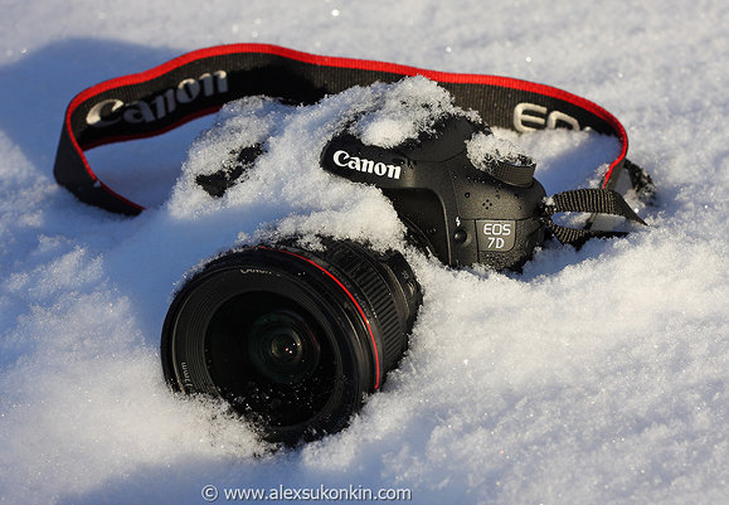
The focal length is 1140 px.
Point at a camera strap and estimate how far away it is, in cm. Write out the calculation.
Pixel: (306, 85)
Opposite edges: (69, 105), (623, 130)
Size in the image = √((623 − 69)² + (130 − 105)²) = 555 px
Physical size ≈ 32.4 cm
Distance = focal length × physical size / size in the image = 1140 × 32.4 / 555 = 66.6 cm
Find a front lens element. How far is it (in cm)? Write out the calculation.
Pixel: (282, 346)
Opposite edges: (258, 317), (307, 375)
Size in the image = √((307 − 258)² + (375 − 317)²) = 76 px
Physical size ≈ 3.3 cm
Distance = focal length × physical size / size in the image = 1140 × 3.3 / 76 = 49.5 cm
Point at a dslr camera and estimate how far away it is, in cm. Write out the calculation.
Pixel: (343, 290)
Opposite edges: (184, 392), (528, 158)
Size in the image = √((528 − 184)² + (392 − 158)²) = 416 px
Physical size ≈ 17.9 cm
Distance = focal length × physical size / size in the image = 1140 × 17.9 / 416 = 49.1 cm
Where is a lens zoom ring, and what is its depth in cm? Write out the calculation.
Pixel: (373, 297)
Opposite edges: (346, 243), (401, 354)
Size in the image = √((401 − 346)² + (354 − 243)²) = 124 px
Physical size ≈ 5.1 cm
Distance = focal length × physical size / size in the image = 1140 × 5.1 / 124 = 46.9 cm
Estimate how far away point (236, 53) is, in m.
0.670
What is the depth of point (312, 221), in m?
0.492
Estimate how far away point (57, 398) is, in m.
0.495
